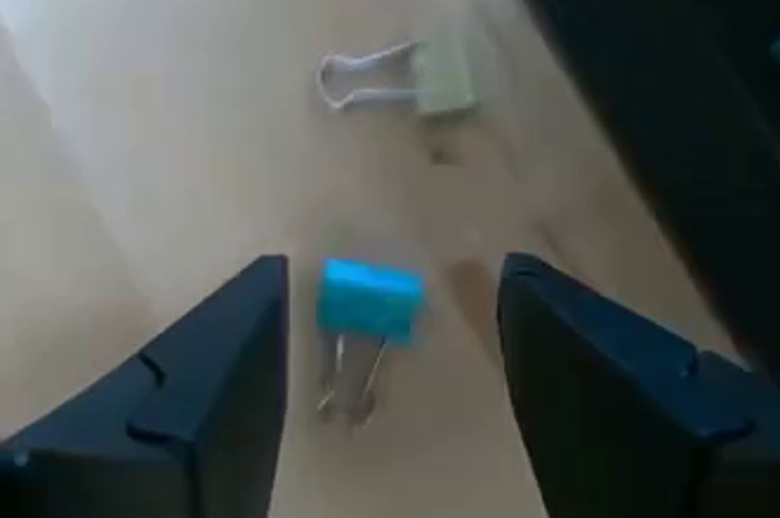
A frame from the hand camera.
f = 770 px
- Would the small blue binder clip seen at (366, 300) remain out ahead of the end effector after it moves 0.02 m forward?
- No.
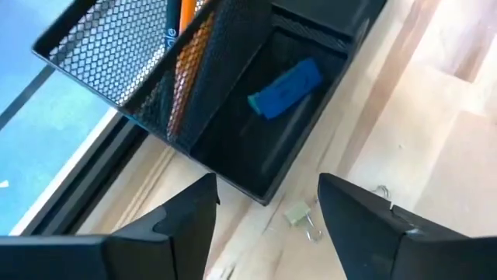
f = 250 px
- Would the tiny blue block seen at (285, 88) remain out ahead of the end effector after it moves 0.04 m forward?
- Yes.
